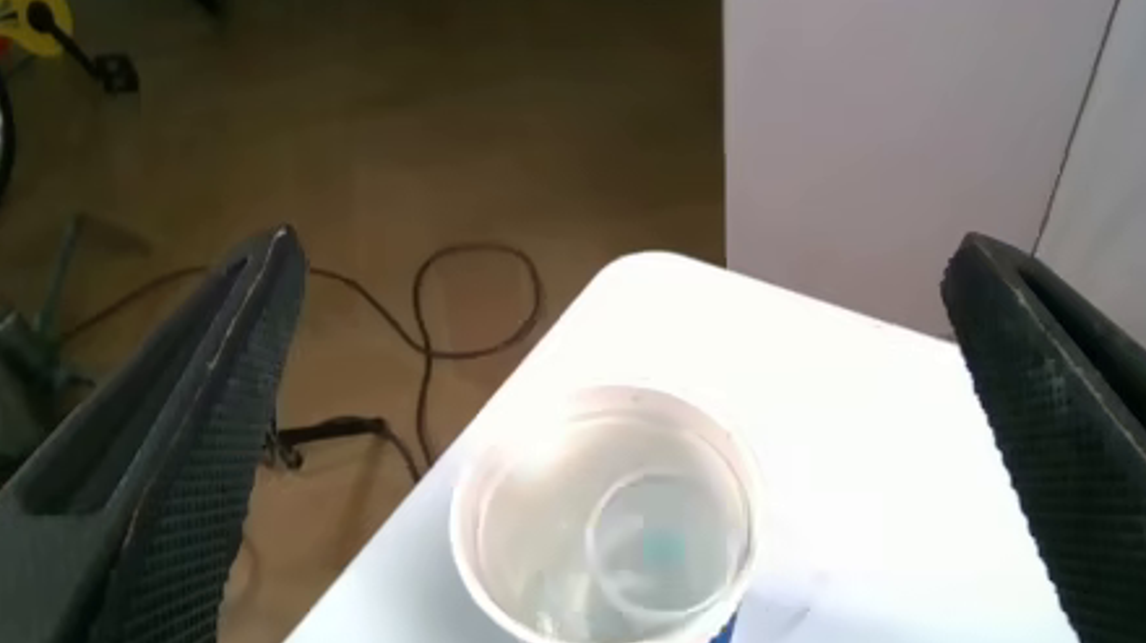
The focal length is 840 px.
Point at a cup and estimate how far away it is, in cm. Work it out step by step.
Pixel: (602, 506)
Edges: (452, 508), (742, 593)
Apparent span = sqrt((742 - 452)**2 + (593 - 508)**2) = 302 px
True span ~ 7.2 cm
Depth = focal length * true span / apparent span = 840 * 7.2 / 302 = 20.0 cm
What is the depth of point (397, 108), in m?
2.037
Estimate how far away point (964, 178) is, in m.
0.997
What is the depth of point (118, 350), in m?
1.603
